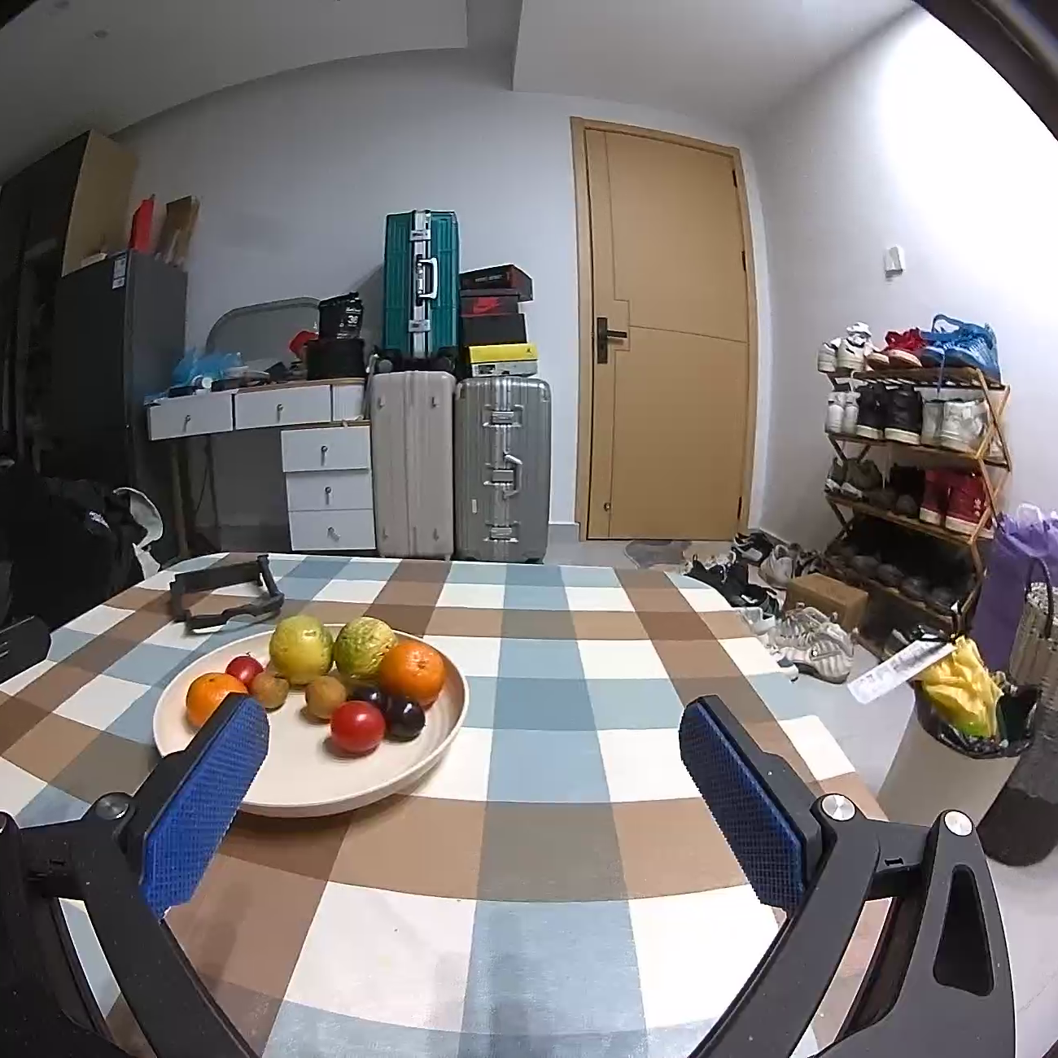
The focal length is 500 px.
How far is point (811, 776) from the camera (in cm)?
22.8
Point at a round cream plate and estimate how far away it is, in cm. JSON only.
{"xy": [303, 776], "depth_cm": 24.6}
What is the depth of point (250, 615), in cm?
45.6
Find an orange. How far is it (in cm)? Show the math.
Pixel: (412, 670)
Edges: (383, 659), (443, 682)
Span in the image = √((443 - 383)² + (682 - 659)²) = 64 px
Actual span ≈ 4.0 cm
Depth = focal length × actual span / span in the image = 500 × 4.0 / 64 = 31.2 cm
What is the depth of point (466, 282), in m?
1.77
